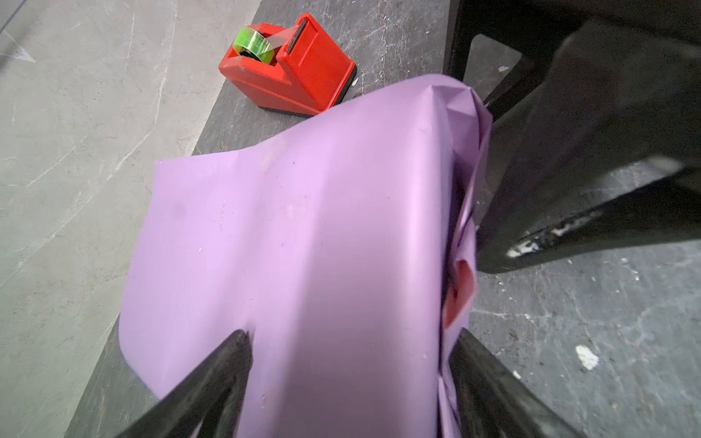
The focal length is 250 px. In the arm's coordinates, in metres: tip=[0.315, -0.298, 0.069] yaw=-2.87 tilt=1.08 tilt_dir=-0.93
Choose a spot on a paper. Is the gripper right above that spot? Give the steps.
Paper: pixel (295, 236)
Going straight down, the gripper lands at: (348, 349)
Error right in the picture ≈ -0.010 m
Error up in the picture ≈ 0.039 m
Picture right, in the arm's axes = (cos(yaw), sin(yaw)) = (cos(-2.87), sin(-2.87)) = (-0.963, -0.268)
Picture up, in the arm's axes = (-sin(yaw), cos(yaw)) = (0.268, -0.963)
Move = error right · picture right + error up · picture up = -0.010 · (-0.963, -0.268) + 0.039 · (0.268, -0.963) = (0.020, -0.035) m
New position = tip + move = (0.315, -0.298) + (0.020, -0.035) = (0.335, -0.333) m
Length of the move = √(0.020² + (-0.035)²) = 0.040 m
Lined up (within 0.02 m)? 0.040 ≥ 0.02, so no
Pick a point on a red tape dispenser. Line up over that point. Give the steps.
Red tape dispenser: pixel (288, 67)
Going straight down, the gripper lands at: (348, 349)
Error right in the picture ≈ -0.052 m
Error up in the picture ≈ 0.196 m
Picture right, in the arm's axes = (cos(yaw), sin(yaw)) = (cos(-2.87), sin(-2.87)) = (-0.963, -0.268)
Picture up, in the arm's axes = (-sin(yaw), cos(yaw)) = (0.268, -0.963)
Move = error right · picture right + error up · picture up = -0.052 · (-0.963, -0.268) + 0.196 · (0.268, -0.963) = (0.103, -0.175) m
New position = tip + move = (0.315, -0.298) + (0.103, -0.175) = (0.418, -0.473) m
Length of the move = √(0.103² + (-0.175)²) = 0.203 m
Lined up to begin with (within 0.02 m)? 0.203 ≥ 0.02, so no
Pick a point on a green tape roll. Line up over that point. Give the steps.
Green tape roll: pixel (252, 46)
Going straight down, the gripper lands at: (348, 349)
Error right in the picture ≈ -0.099 m
Error up in the picture ≈ 0.251 m
Picture right, in the arm's axes = (cos(yaw), sin(yaw)) = (cos(-2.87), sin(-2.87)) = (-0.963, -0.268)
Picture up, in the arm's axes = (-sin(yaw), cos(yaw)) = (0.268, -0.963)
Move = error right · picture right + error up · picture up = -0.099 · (-0.963, -0.268) + 0.251 · (0.268, -0.963) = (0.163, -0.215) m
New position = tip + move = (0.315, -0.298) + (0.163, -0.215) = (0.478, -0.513) m
Length of the move = √(0.163² + (-0.215)²) = 0.270 m
Lined up to begin with (within 0.02 m)? 0.270 ≥ 0.02, so no
